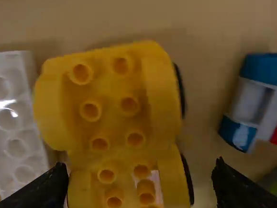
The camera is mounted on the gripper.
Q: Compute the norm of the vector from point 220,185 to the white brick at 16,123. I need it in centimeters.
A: 10.2
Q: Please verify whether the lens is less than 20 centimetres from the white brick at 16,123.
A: yes
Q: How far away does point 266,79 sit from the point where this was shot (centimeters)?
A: 8.5
